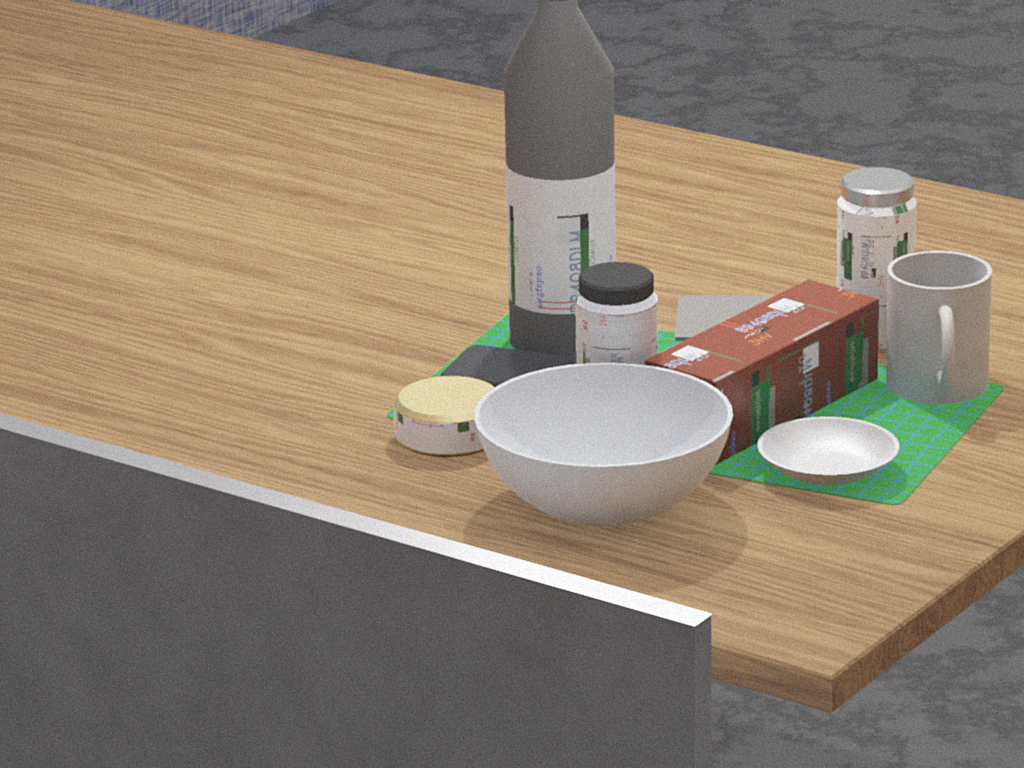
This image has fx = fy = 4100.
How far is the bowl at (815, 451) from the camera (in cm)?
309.0
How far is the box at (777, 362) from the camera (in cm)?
328.7
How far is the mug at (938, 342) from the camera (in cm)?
342.6
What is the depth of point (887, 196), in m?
3.28
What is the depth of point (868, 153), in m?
5.96
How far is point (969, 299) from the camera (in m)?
3.21
